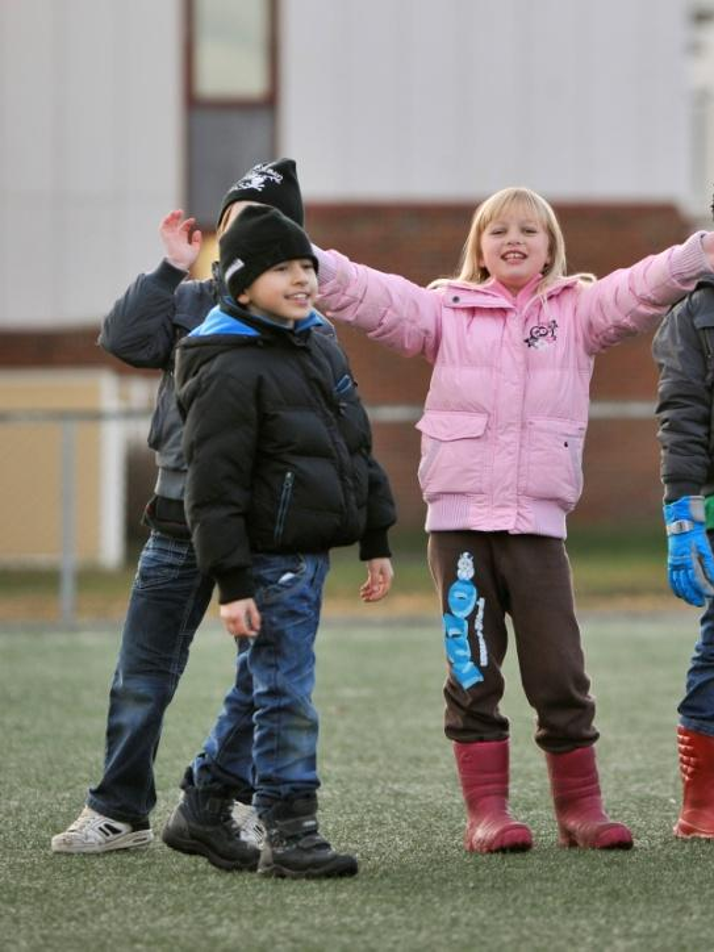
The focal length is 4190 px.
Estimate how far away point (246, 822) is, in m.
11.273
